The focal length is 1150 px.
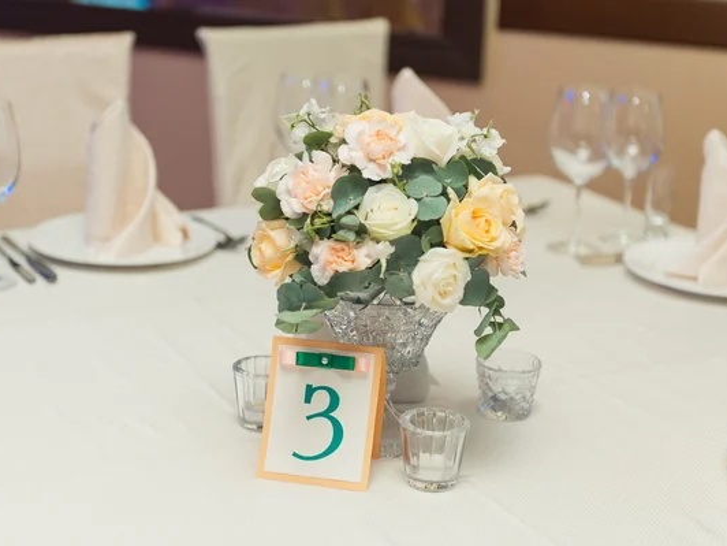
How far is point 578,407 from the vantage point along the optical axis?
1249mm

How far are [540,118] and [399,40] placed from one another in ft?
1.53

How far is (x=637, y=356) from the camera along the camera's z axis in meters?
1.41

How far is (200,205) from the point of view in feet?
12.8

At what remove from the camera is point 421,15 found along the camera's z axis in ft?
10.6

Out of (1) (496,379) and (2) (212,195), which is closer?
(1) (496,379)

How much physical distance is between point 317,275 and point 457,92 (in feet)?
7.55

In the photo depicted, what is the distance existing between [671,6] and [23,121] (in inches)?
60.6

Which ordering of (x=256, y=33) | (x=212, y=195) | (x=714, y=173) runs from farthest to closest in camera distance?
(x=212, y=195)
(x=256, y=33)
(x=714, y=173)

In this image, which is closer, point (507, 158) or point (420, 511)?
point (420, 511)

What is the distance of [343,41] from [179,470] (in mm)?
1695

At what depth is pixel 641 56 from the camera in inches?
113

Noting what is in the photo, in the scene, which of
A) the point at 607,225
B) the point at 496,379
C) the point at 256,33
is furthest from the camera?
the point at 256,33

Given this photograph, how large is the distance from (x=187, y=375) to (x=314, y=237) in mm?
343

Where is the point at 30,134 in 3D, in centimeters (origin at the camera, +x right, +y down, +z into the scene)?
(-65, -27, 223)

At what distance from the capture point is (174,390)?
1.25m

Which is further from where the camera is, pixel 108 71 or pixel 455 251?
pixel 108 71

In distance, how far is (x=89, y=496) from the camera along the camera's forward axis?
3.31ft

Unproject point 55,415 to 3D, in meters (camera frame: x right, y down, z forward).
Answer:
(-0.31, 0.15, 1.17)

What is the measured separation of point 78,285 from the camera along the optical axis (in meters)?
1.57

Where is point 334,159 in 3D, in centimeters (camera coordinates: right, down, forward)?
(-3, -10, 106)

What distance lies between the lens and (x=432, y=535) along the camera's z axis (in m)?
0.97

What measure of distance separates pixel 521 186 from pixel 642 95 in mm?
477
